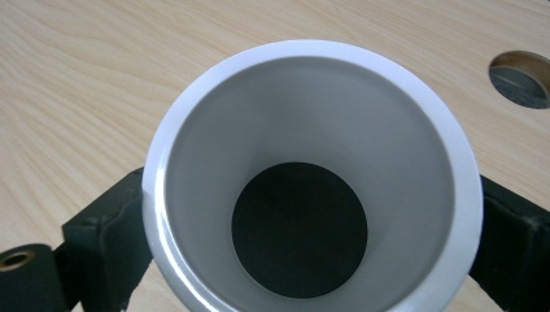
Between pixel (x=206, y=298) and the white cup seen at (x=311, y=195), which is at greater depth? the white cup seen at (x=311, y=195)
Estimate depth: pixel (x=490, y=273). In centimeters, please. 6.7 cm
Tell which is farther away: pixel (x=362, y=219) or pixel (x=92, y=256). pixel (x=362, y=219)
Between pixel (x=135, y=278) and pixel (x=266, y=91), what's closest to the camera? pixel (x=135, y=278)
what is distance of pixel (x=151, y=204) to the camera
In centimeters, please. 7.0 cm
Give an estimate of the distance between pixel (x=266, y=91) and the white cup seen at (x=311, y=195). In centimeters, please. 6.0 cm
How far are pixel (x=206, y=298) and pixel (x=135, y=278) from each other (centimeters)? 2.0 cm
